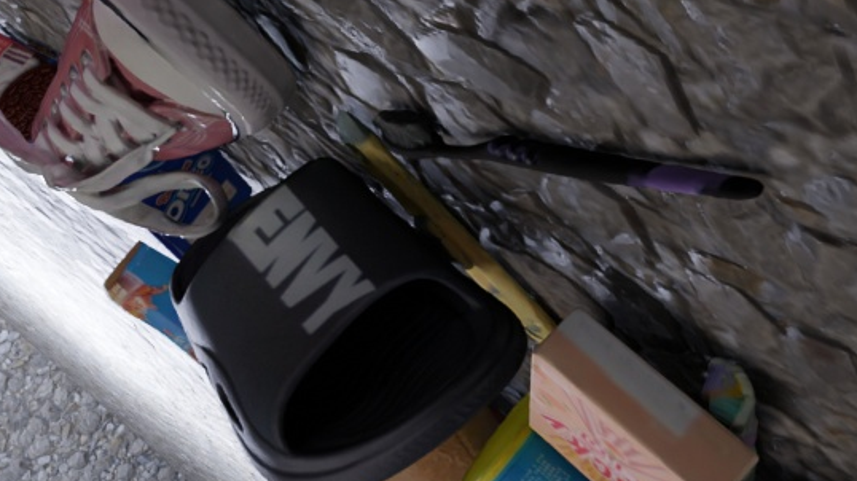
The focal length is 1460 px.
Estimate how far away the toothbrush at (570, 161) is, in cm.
46.3
